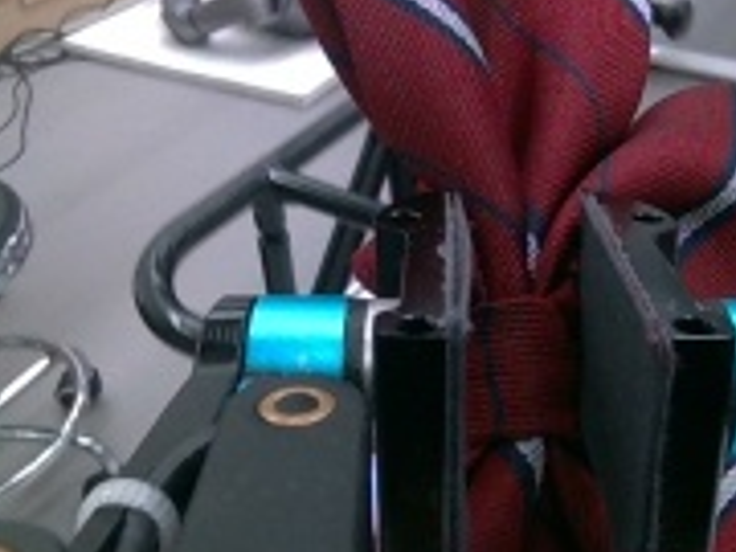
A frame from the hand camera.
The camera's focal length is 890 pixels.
Query: Which is farther out, the point at 124,382 or the point at 529,402? Use a full sentence.
Result: Depth comparison of the point at 124,382 and the point at 529,402: the farther is the point at 124,382.
Query: What's the distance to the point at 79,259 from the camera position? Use a full sentence.
Result: Along the camera's viewing axis, the point at 79,259 is 1.69 m out.
Query: camera to the point at 214,460 distance pls
Use a full sentence.
Result: The point at 214,460 lies at roughly 0.07 m from the camera.
Query: From this vantage point, how far off is the point at 38,259? Use a full sentence.
Result: As far as I can tell, the point at 38,259 is 1.71 m from the camera.
Query: Work out how far the point at 47,177 is from the camera's viewpoint. Use a full sentence.
Result: Looking through the camera, the point at 47,177 is about 1.96 m away.
Query: I want to know how far the point at 79,259 is from the point at 504,398. Reply in plain English.
Result: Straight-line distance, the point at 79,259 to the point at 504,398: 1.68 m.
